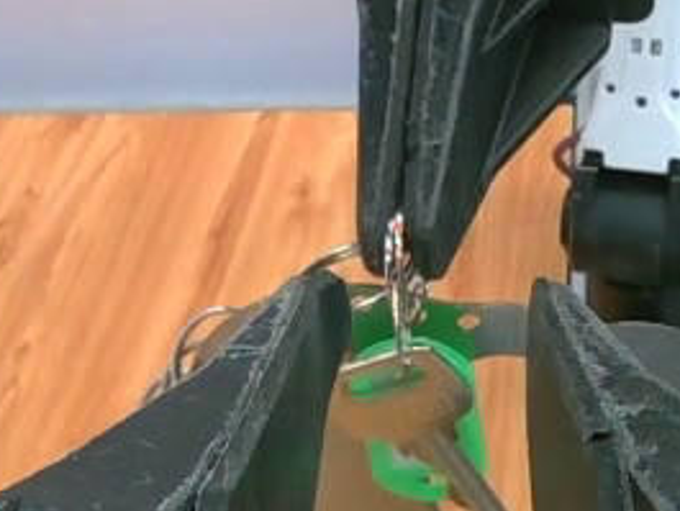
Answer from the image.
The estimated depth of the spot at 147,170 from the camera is 90 cm.
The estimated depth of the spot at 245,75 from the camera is 100 cm.
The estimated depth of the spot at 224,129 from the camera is 92 cm.
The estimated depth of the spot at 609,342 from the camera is 12 cm.
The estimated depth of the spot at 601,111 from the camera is 59 cm.
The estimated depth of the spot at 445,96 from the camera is 18 cm.
